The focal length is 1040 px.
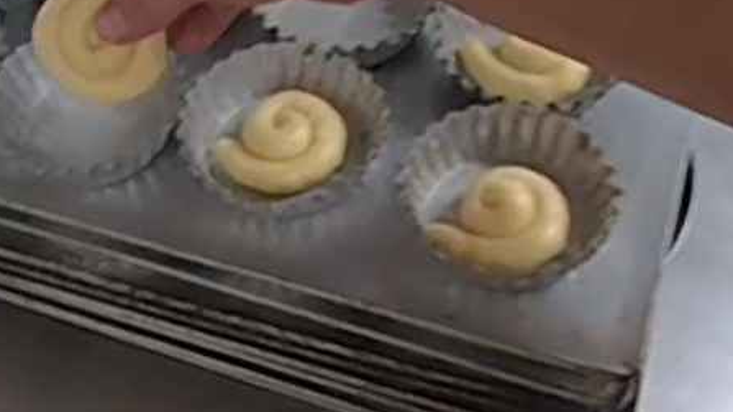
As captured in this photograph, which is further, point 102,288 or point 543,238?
point 102,288

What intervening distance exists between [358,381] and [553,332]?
13.4 cm

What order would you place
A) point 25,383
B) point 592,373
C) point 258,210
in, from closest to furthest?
point 592,373 → point 258,210 → point 25,383

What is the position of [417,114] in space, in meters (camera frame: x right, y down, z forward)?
(0.027, -0.049, 0.553)

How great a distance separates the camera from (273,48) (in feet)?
1.750

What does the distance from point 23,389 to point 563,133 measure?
1.220ft

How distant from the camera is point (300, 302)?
1.621 feet

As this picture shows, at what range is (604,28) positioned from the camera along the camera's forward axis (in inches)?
14.76

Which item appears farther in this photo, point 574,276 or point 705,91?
point 574,276

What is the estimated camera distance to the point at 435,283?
0.485 metres

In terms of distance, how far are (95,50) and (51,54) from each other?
0.022 meters

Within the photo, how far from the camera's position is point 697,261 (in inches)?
26.95

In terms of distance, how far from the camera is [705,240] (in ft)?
2.273

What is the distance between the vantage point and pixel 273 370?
0.578 m

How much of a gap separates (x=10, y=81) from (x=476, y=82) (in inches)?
9.53

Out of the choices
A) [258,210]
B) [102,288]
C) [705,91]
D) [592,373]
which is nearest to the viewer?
[705,91]

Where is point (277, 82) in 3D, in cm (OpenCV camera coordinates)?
(-4.6, -6.4, 54.1)

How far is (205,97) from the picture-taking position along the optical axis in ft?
1.736

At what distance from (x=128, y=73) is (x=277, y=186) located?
3.60 inches

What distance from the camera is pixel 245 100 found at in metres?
0.541

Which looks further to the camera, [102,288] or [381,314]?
[102,288]

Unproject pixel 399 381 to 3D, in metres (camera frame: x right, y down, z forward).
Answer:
(0.017, 0.091, 0.538)
